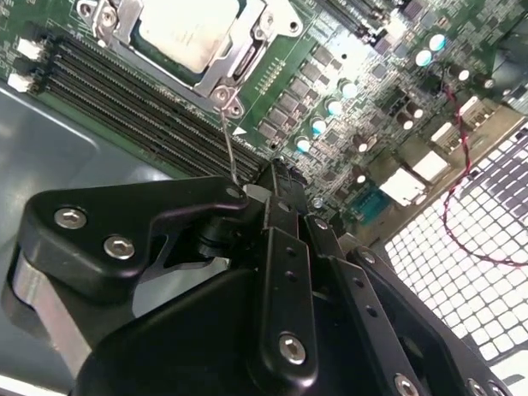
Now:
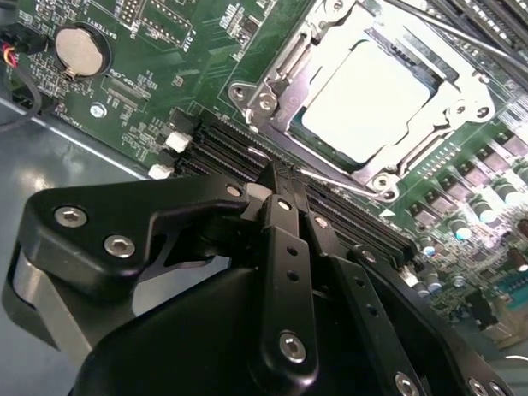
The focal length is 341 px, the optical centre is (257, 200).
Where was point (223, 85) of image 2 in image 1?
[72, 3]
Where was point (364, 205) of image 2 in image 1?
[218, 123]
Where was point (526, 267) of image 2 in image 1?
[363, 178]
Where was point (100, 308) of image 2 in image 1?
on the gripper
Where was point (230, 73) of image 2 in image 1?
out of view
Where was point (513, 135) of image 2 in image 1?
[319, 46]
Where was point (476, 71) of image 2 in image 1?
out of view
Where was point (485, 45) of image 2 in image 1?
out of view
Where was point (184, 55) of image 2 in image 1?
out of view
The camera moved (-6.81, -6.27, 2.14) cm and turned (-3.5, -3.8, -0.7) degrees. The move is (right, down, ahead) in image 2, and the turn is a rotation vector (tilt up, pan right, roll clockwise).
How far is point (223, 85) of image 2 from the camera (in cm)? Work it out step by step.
Same point in image 1: (72, 3)
Lens distortion: small
With the camera's turn undone = (72, 3) rotated by (3.5, 3.8, 0.7) degrees = (97, -21)
Shift in x = 97 - 223 = -126 px
Pixels from centre = 97 - 257 = -160 px
Depth = (focal length * move right - pixels from centre * move ahead) / shift = (341 * (-6.81) - (-160) * 2.14) / (-126) = (-2322.21 - (-342.4)) / (-126) = -1979.81 / (-126) = 15.7 cm
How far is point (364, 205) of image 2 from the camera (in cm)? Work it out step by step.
Same point in image 1: (218, 123)
Lens distortion: small
With the camera's turn undone = (218, 123) rotated by (3.5, 3.8, 0.7) degrees = (241, 101)
Shift in x = 241 - 364 = -123 px
Pixels from centre = 241 - 257 = -16 px
Depth = (focal length * move right - pixels from centre * move ahead) / shift = (341 * (-6.81) - (-16) * 2.14) / (-123) = (-2322.21 - (-34.24)) / (-123) = -2287.97 / (-123) = 18.6 cm
